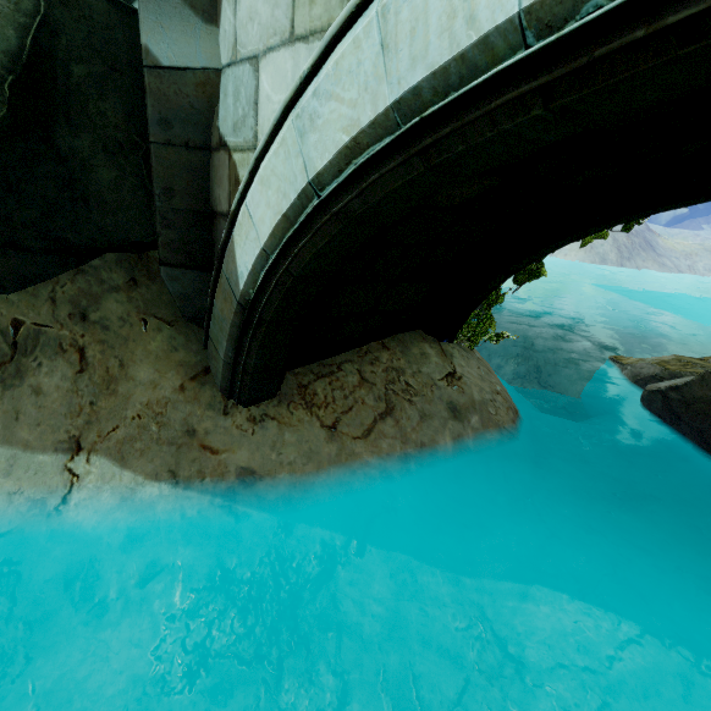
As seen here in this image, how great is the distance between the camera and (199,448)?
4359 millimetres

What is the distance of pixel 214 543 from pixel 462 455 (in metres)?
3.32

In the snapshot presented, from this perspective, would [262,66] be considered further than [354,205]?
Yes

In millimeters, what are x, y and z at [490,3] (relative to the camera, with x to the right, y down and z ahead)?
(522, -1355, 1541)

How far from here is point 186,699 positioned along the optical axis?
3.04 metres

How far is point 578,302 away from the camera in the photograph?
102 feet

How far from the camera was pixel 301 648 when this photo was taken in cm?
346

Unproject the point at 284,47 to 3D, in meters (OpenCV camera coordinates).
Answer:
(-0.50, -2.18, 2.85)

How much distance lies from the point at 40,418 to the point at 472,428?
5271 millimetres

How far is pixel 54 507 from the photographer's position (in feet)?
12.4

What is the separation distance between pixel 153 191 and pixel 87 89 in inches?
39.9

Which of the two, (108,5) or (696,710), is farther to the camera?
(108,5)

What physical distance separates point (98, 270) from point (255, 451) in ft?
9.38

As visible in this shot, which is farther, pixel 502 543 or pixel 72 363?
pixel 502 543

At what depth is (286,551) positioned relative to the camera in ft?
12.9

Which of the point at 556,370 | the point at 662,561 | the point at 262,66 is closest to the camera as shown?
the point at 262,66

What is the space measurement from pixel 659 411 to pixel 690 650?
14.7ft

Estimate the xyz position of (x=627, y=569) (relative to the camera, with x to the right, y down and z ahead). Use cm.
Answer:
(313, 247, 437)

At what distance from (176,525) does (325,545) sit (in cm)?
151

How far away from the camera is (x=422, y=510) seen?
467cm

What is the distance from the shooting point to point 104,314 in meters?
4.59

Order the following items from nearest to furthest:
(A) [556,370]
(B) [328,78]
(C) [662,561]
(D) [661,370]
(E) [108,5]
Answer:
(B) [328,78] < (E) [108,5] < (C) [662,561] < (D) [661,370] < (A) [556,370]

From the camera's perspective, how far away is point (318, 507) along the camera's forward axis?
4294 mm
